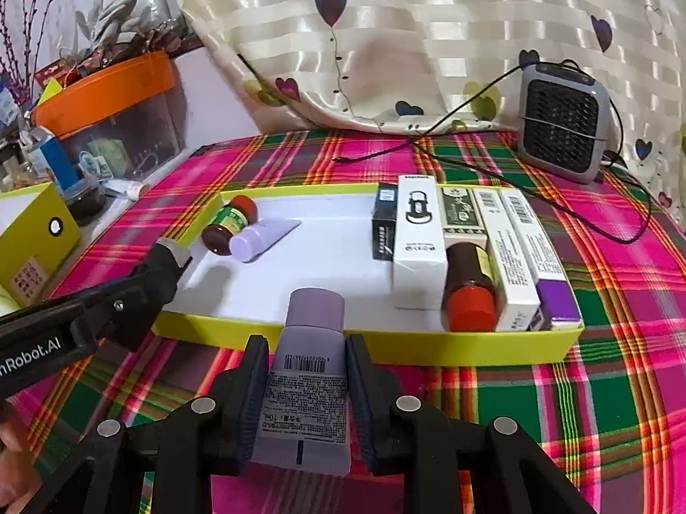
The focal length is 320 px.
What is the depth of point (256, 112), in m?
0.493
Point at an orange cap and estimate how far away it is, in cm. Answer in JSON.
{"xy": [469, 308], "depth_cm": 15.4}
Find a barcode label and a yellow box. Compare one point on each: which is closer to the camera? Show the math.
Barcode label: pixel (292, 362), depth ≈ 10.8 cm
Yellow box: pixel (396, 348), depth ≈ 15.6 cm
Compare the depths: 10.8 < 15.6
Answer: barcode label
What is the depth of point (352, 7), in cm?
30.1
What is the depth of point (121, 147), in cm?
44.8
